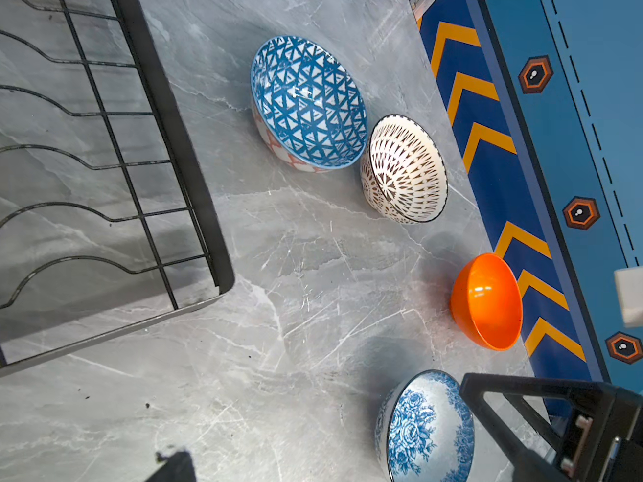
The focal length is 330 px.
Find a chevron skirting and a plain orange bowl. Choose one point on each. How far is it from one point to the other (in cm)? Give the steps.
Chevron skirting: at (472, 131), depth ≈ 56.1 cm
Plain orange bowl: at (486, 301), depth ≈ 44.9 cm
Gap across the image ≈ 26.6 cm
Depth gap = 56.1 - 44.9 = 11.2 cm
Total distance = √(gap across the image² + depth gap²) = √(26.6² + 11.2²) = 28.9 cm
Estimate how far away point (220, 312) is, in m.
0.277
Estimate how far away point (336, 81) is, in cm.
33.1
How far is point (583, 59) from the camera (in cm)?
42.9
